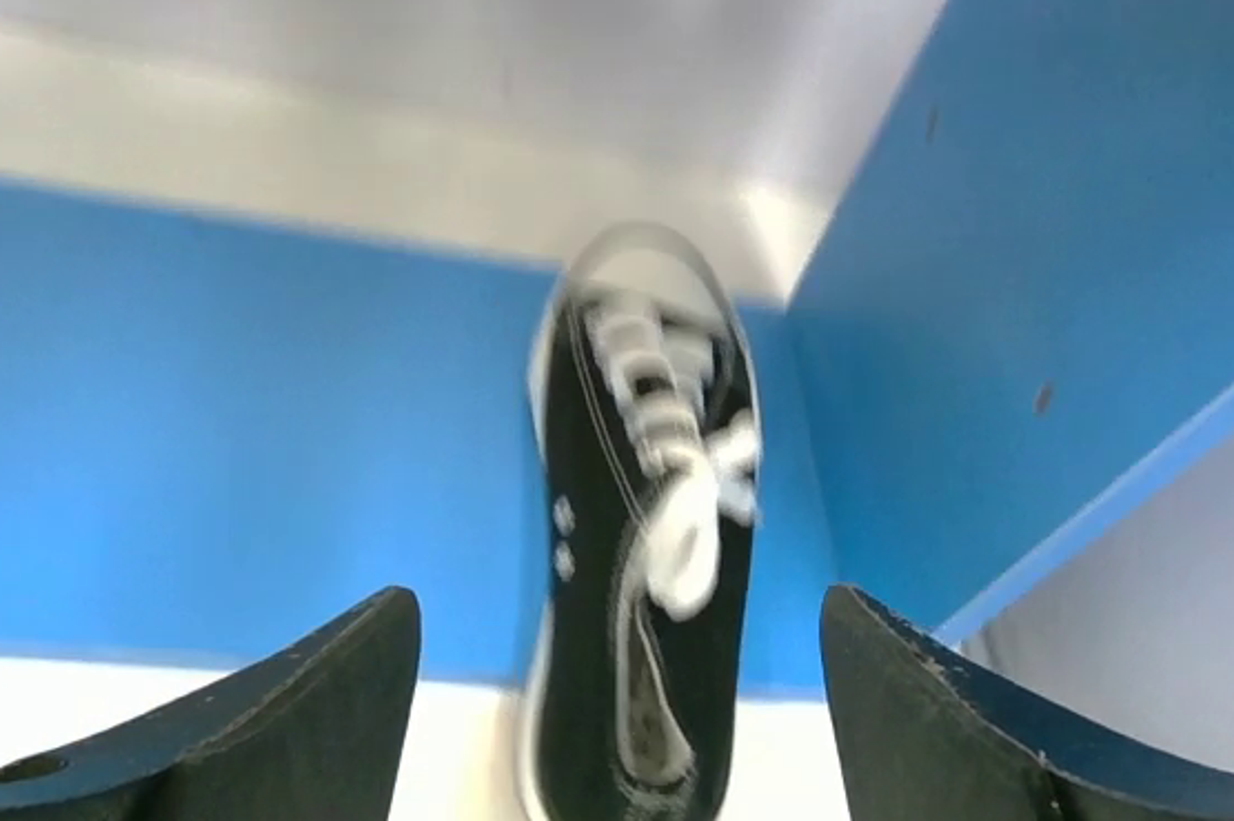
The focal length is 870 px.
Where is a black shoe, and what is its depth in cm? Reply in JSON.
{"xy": [638, 378], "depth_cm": 27.8}
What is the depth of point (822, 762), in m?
0.30
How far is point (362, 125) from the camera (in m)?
0.43
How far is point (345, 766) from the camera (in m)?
0.11
